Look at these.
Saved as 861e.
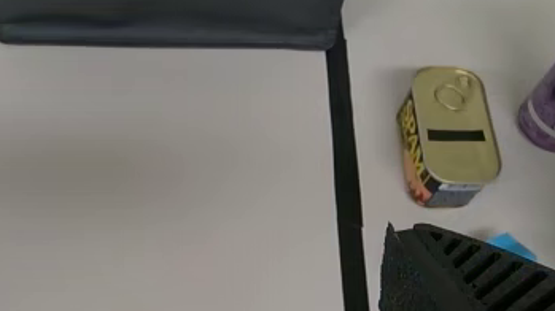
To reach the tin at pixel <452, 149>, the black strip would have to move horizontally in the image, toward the right.
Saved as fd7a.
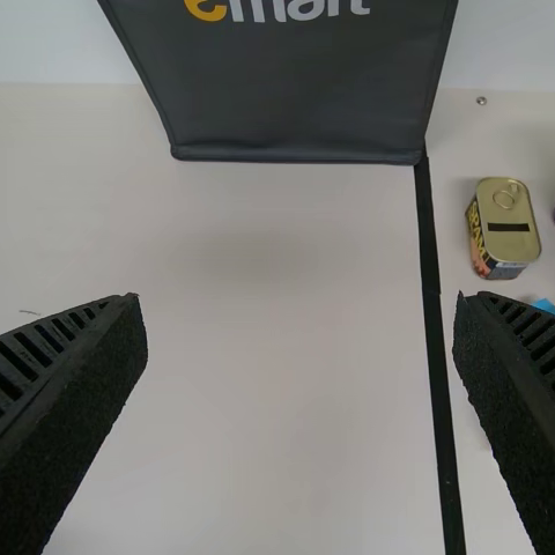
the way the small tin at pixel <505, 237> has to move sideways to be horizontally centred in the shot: left.
